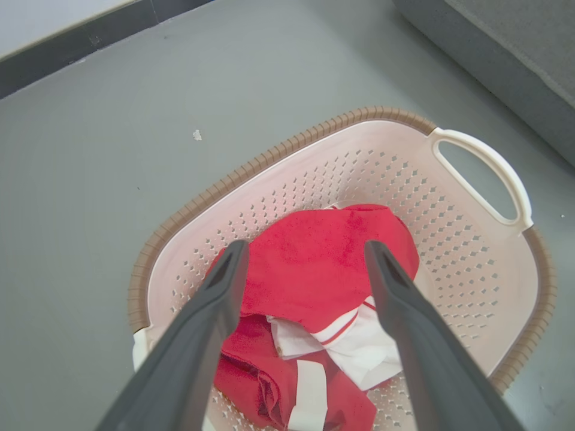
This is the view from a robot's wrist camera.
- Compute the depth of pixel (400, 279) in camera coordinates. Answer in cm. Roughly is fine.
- It's roughly 8 cm from the lens.
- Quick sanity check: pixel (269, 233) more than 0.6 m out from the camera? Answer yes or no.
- No
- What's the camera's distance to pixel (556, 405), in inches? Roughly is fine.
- It's about 12 in away.
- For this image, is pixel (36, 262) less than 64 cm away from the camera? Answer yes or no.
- Yes
